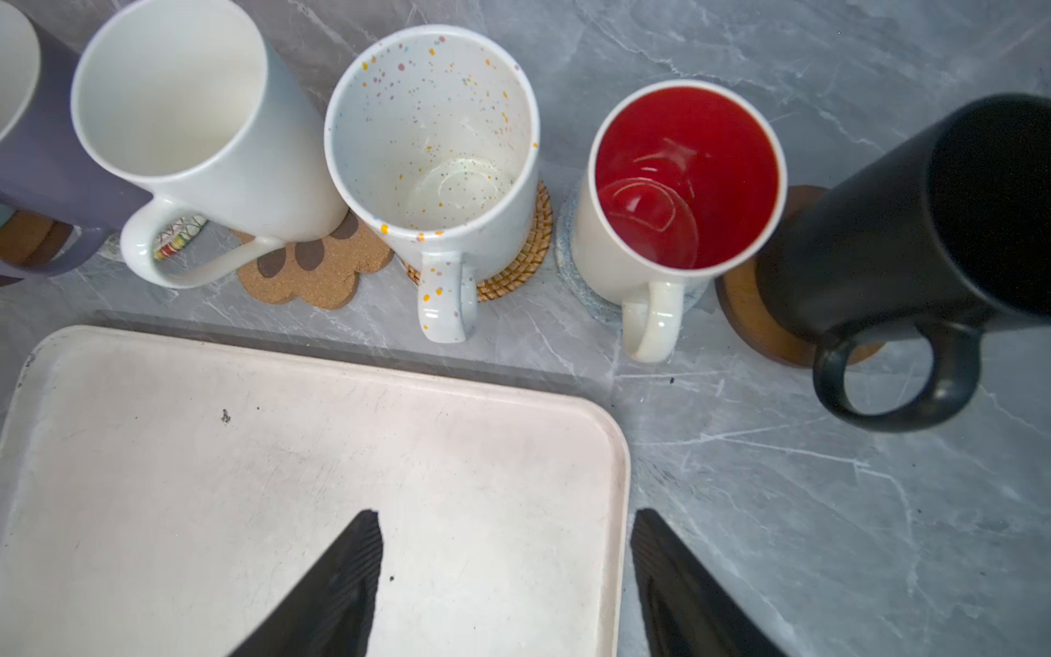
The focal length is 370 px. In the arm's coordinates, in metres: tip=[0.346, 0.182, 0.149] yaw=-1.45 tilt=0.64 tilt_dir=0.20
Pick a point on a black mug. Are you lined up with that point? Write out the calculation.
Black mug: at (921, 249)
Where the gripper would land, going straight down: (521, 446)
Gap right in the picture: about 0.151 m
Gap up in the picture: about 0.078 m
Picture right, in the arm's axes = (cos(yaw), sin(yaw)) = (cos(-1.45), sin(-1.45)) = (0.121, -0.993)
Picture up, in the arm's axes = (-sin(yaw), cos(yaw)) = (0.993, 0.121)
Move = gap right * picture right + gap up * picture up = 0.151 * (0.121, -0.993) + 0.078 * (0.993, 0.121) = (0.096, -0.141) m
Target = tip + move = (0.346, 0.182) + (0.096, -0.141) = (0.442, 0.041) m
Length of the move = sqrt(0.096^2 + (-0.141)^2) = 0.171 m
Lined up (within 0.02 m)? 0.171 >= 0.02, so no
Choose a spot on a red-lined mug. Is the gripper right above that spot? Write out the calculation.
Red-lined mug: at (684, 185)
Where the gripper would land, going straight down: (521, 446)
Gap right in the picture: about 0.100 m
Gap up in the picture: about 0.144 m
Picture right, in the arm's axes = (cos(yaw), sin(yaw)) = (cos(-1.45), sin(-1.45)) = (0.121, -0.993)
Picture up, in the arm's axes = (-sin(yaw), cos(yaw)) = (0.993, 0.121)
Move = gap right * picture right + gap up * picture up = 0.100 * (0.121, -0.993) + 0.144 * (0.993, 0.121) = (0.155, -0.082) m
Target = tip + move = (0.346, 0.182) + (0.155, -0.082) = (0.501, 0.100) m
Length of the move = sqrt(0.155^2 + (-0.082)^2) = 0.175 m
Lined up (within 0.02 m)? 0.175 >= 0.02, so no
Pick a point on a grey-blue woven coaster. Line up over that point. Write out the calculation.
Grey-blue woven coaster: at (604, 309)
Where the gripper would land, going straight down: (521, 446)
Gap right in the picture: about 0.054 m
Gap up in the picture: about 0.079 m
Picture right, in the arm's axes = (cos(yaw), sin(yaw)) = (cos(-1.45), sin(-1.45)) = (0.121, -0.993)
Picture up, in the arm's axes = (-sin(yaw), cos(yaw)) = (0.993, 0.121)
Move = gap right * picture right + gap up * picture up = 0.054 * (0.121, -0.993) + 0.079 * (0.993, 0.121) = (0.085, -0.044) m
Target = tip + move = (0.346, 0.182) + (0.085, -0.044) = (0.431, 0.138) m
Length of the move = sqrt(0.085^2 + (-0.044)^2) = 0.096 m
Lined up before moving (within 0.02 m)? 0.096 >= 0.02, so no
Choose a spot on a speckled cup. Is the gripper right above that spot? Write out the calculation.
Speckled cup: at (432, 119)
Where the gripper would land, going straight down: (521, 446)
Gap right in the picture: about -0.046 m
Gap up in the picture: about 0.170 m
Picture right, in the arm's axes = (cos(yaw), sin(yaw)) = (cos(-1.45), sin(-1.45)) = (0.121, -0.993)
Picture up, in the arm's axes = (-sin(yaw), cos(yaw)) = (0.993, 0.121)
Move = gap right * picture right + gap up * picture up = -0.046 * (0.121, -0.993) + 0.170 * (0.993, 0.121) = (0.163, 0.066) m
Target = tip + move = (0.346, 0.182) + (0.163, 0.066) = (0.509, 0.248) m
Length of the move = sqrt(0.163^2 + 0.066^2) = 0.176 m
Lined up (within 0.02 m)? 0.176 >= 0.02, so no
